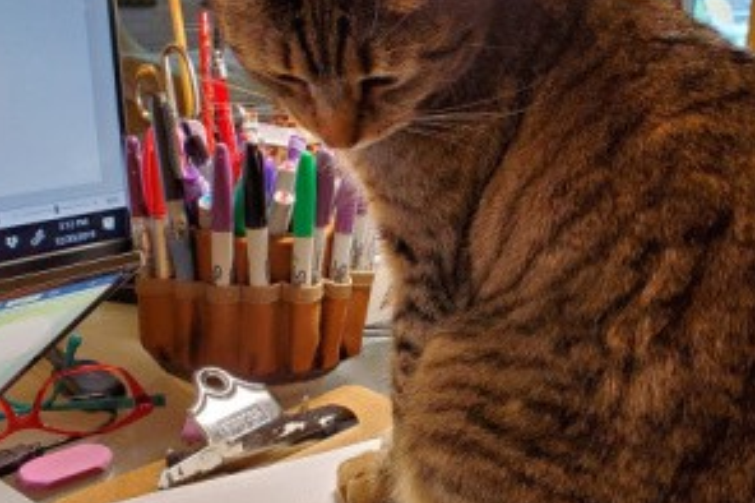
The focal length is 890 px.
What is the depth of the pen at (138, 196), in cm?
86.7
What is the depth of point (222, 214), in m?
0.853
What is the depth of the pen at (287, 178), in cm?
90.3
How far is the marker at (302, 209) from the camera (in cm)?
88.5
